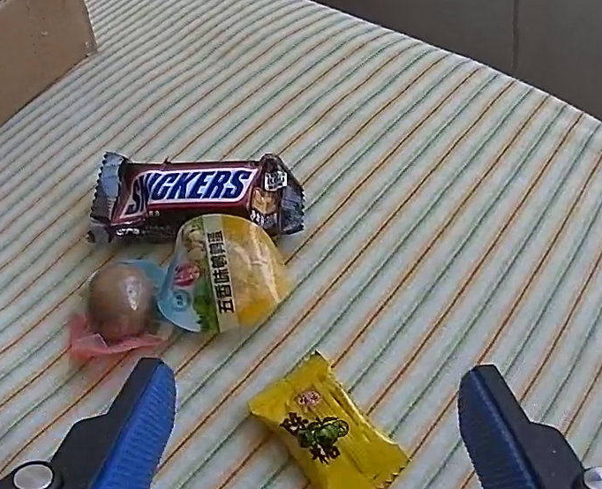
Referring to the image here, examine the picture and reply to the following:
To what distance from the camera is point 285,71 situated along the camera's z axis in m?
0.260

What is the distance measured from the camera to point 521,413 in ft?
0.301

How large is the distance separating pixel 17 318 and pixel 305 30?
20.6cm

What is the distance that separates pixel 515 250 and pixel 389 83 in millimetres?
107

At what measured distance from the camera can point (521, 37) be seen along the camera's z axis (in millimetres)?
556

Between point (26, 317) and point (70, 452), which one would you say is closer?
point (70, 452)

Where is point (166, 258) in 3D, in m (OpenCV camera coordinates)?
(-0.050, 0.005, 0.200)

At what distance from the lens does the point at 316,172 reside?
0.220 m

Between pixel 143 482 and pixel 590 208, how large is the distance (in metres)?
0.189

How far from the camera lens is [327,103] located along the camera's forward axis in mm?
244

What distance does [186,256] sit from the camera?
0.588ft

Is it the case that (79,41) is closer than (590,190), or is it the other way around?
(590,190)

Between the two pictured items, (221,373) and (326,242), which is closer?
(221,373)

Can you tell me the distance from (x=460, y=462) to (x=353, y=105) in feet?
0.528

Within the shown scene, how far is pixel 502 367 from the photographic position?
164mm

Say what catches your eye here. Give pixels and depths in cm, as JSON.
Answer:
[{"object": "striped cloth", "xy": [572, 204], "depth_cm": 19.9}]

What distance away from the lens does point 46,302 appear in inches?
7.55

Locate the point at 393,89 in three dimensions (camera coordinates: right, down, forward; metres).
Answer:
(0.044, -0.073, 0.248)
